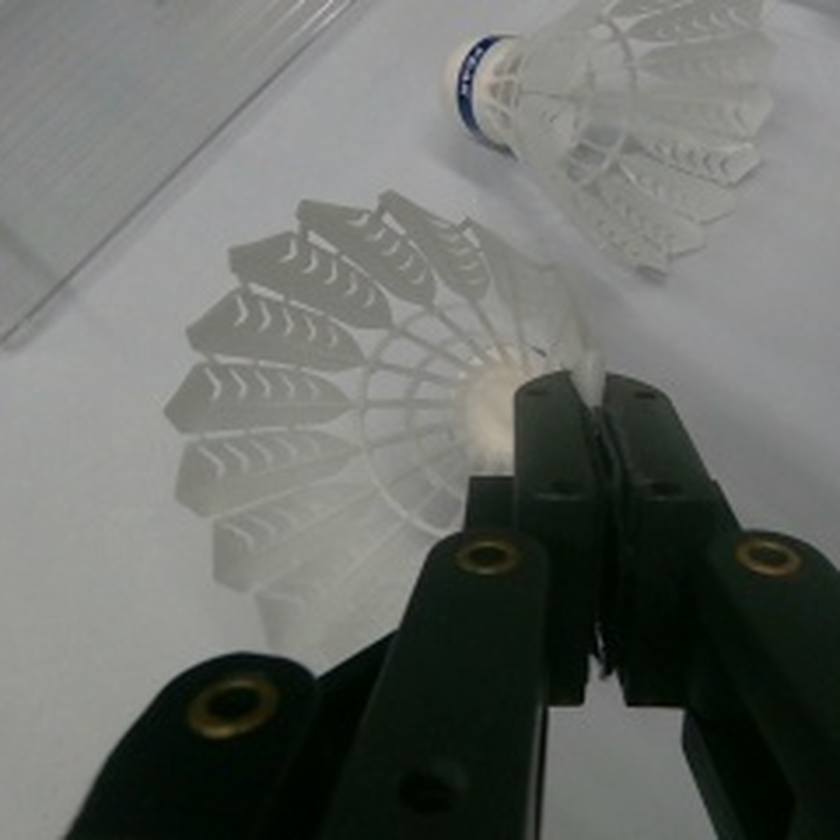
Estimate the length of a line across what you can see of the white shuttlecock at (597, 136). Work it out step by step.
Physical span ≈ 6.8 cm
Edge pixels: (477, 136), (754, 136)
Apparent span = 754 - 477 = 277 px
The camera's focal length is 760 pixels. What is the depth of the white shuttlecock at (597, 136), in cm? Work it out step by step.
Distance = focal length * physical span / apparent span = 760 * 6.8 / 277 = 18.7 cm
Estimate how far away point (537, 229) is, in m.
0.192
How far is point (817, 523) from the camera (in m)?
0.146
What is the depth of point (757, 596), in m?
0.067
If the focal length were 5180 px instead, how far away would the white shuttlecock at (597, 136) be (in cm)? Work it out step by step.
Distance = focal length * physical span / apparent span = 5180 * 6.8 / 277 = 127.2 cm
